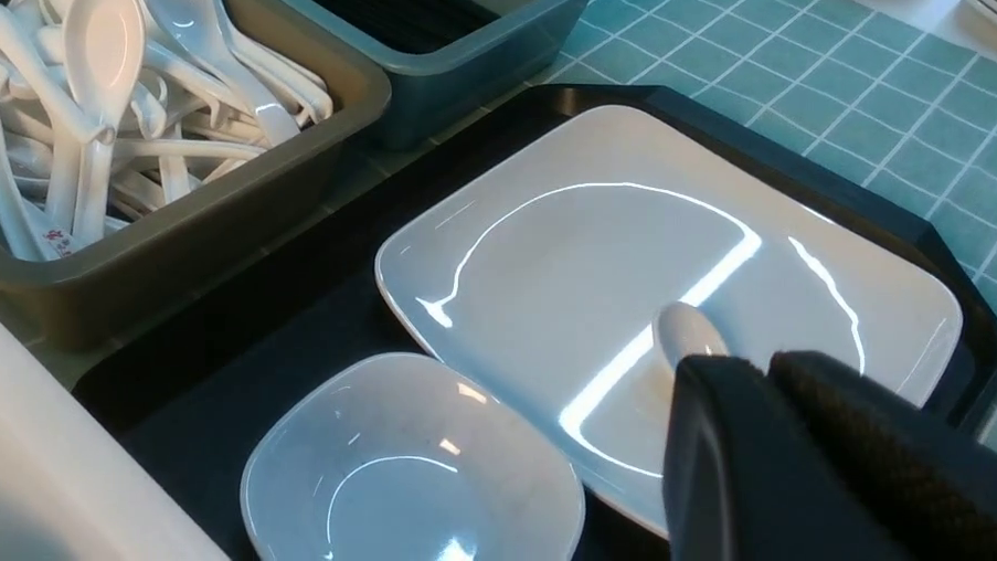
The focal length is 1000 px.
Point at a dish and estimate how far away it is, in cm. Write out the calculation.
Pixel: (401, 470)
Endpoints: (250, 457), (563, 457)
Span in pixels = 563 − 250 = 313 px
True span ≈ 13.1 cm
Depth = focal length × true span ÷ span in pixels = 1000 × 13.1 ÷ 313 = 41.9 cm
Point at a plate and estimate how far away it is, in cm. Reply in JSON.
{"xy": [616, 222], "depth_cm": 56.9}
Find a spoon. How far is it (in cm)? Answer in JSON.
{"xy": [686, 332], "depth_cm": 48.0}
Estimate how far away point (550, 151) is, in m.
0.598
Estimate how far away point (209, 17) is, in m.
0.561
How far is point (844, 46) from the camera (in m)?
0.749
